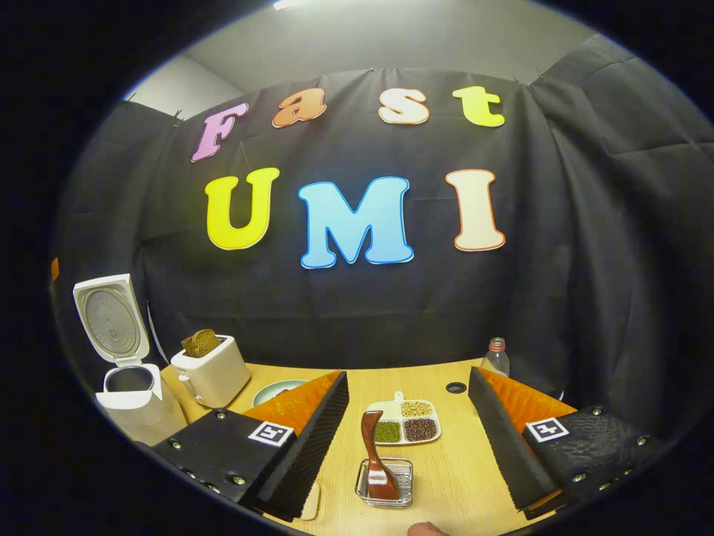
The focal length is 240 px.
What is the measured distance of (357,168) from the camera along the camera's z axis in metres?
0.750

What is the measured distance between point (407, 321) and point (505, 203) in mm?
551

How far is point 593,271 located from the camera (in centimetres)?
39.8

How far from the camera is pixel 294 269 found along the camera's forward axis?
79.5cm

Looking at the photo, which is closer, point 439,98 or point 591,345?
point 591,345

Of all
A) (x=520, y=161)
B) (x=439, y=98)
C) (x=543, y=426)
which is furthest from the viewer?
(x=439, y=98)

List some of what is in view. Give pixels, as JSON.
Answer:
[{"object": "water bottle", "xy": [496, 357]}, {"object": "small wire chopstick holder", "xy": [405, 482]}, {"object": "green plate", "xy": [274, 391]}, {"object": "dark wooden spoon", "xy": [374, 454]}, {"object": "wooden table", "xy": [448, 484]}, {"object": "white toaster", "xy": [210, 368]}]

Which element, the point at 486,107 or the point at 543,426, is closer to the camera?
the point at 543,426

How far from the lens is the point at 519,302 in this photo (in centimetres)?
62.3

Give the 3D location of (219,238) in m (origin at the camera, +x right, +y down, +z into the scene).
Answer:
(-0.552, -0.130, 0.825)

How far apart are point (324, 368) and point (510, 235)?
2.733 ft

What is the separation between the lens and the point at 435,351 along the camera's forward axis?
0.710m

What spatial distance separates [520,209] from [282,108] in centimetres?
108.5

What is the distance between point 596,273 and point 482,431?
1.785 feet

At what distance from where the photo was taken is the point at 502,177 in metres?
0.648

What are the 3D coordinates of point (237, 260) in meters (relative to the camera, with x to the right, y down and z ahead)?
(-0.457, -0.031, 0.823)

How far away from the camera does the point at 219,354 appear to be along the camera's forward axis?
0.541 meters

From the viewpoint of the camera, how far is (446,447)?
12.09 inches
